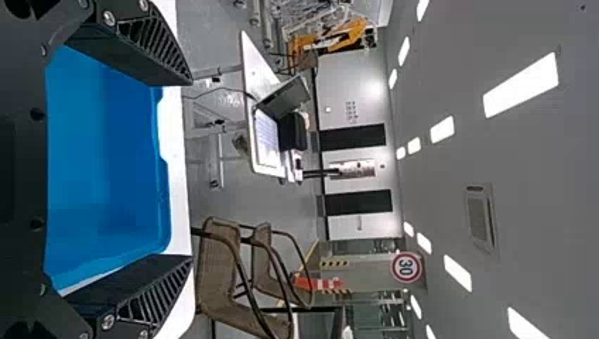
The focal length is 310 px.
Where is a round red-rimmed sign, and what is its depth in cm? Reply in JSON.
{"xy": [406, 266], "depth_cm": 473.9}
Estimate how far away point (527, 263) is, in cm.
306.9
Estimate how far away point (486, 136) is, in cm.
372.1
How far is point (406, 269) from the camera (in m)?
4.74
